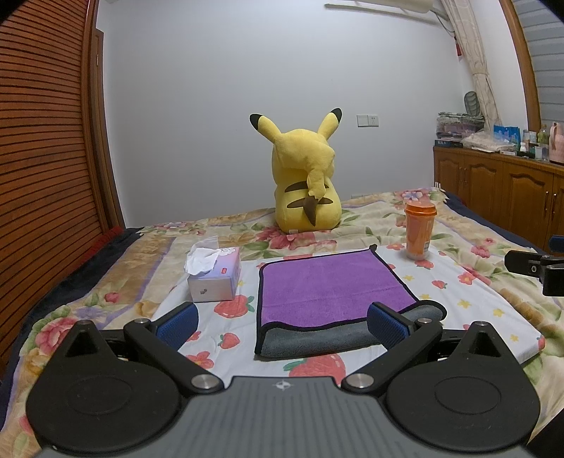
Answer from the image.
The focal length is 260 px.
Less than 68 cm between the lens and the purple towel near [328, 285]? yep
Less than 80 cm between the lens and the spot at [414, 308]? yep
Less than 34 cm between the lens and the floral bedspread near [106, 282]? nope
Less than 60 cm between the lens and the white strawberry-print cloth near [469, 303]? yep
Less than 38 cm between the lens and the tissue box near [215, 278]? nope
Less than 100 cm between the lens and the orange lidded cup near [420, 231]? yep
